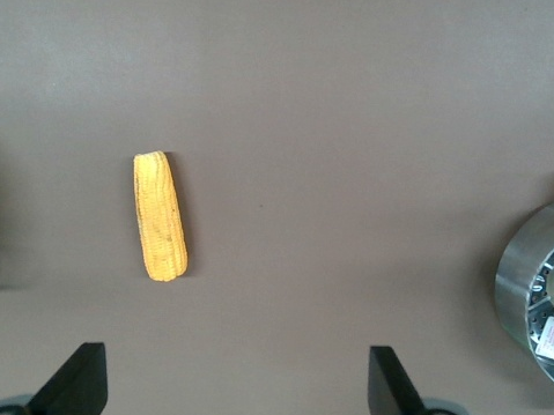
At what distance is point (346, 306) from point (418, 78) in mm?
298

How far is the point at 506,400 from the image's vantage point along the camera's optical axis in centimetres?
61.0

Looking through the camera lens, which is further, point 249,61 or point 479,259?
point 479,259

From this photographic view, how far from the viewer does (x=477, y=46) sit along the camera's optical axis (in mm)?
516

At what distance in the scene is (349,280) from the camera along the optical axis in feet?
1.896

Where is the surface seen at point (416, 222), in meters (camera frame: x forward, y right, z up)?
(0.561, 0.175, -0.018)

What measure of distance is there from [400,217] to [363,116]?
0.135m

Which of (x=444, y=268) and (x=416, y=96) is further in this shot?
(x=444, y=268)

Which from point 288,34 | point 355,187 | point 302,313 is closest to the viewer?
point 288,34

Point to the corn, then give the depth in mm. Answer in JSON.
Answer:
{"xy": [161, 216], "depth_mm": 522}

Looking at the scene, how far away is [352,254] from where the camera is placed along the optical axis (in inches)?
22.48

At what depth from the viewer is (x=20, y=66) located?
526 mm

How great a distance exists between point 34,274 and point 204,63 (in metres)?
0.352

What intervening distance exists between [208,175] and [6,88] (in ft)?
0.876

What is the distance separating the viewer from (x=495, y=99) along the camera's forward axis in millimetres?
529

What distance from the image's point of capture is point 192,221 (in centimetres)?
56.5

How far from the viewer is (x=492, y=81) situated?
20.65 inches

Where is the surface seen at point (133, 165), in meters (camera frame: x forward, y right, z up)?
(0.550, -0.177, 0.052)
